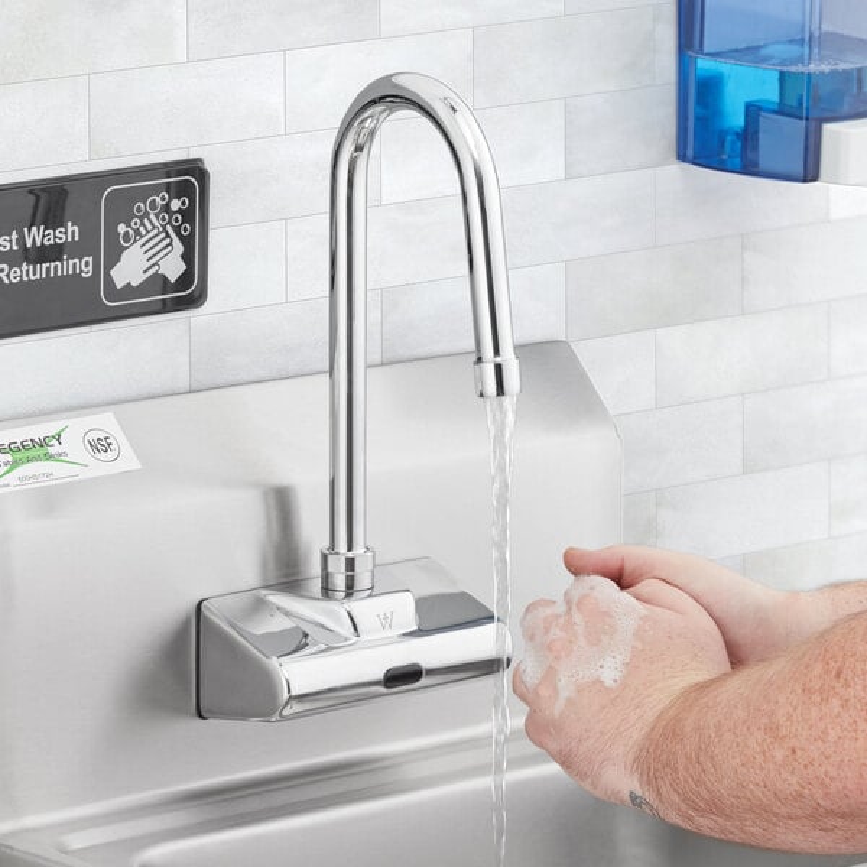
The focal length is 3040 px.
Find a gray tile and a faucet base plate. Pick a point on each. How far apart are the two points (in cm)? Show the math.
Gray tile: pixel (187, 104), depth ~ 153.2 cm
Faucet base plate: pixel (340, 645), depth ~ 150.3 cm
Gap in the image plane ~ 28.1 cm
Depth gap = 153.2 - 150.3 = 2.9 cm
Distance = sqrt(gap in the image plane**2 + depth gap**2) = sqrt(28.1**2 + 2.9**2) = 28.2 cm
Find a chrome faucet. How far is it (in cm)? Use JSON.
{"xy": [344, 597], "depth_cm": 153.9}
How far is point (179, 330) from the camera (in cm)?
156.6
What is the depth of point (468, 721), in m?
1.663
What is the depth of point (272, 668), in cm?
148.7
